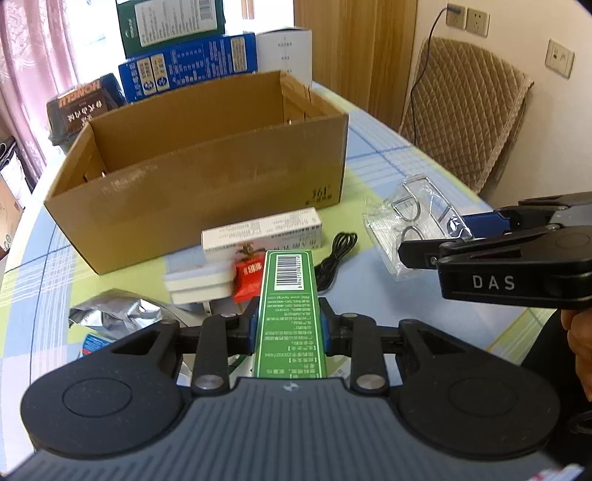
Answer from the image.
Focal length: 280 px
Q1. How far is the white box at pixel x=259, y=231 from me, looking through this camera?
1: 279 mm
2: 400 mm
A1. 1

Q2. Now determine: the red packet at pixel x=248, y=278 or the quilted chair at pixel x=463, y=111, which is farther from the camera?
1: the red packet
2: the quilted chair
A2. 2

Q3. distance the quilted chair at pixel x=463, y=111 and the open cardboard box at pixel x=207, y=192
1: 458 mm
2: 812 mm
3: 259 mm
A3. 2

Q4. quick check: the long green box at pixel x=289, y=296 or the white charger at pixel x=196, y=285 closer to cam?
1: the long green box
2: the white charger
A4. 1

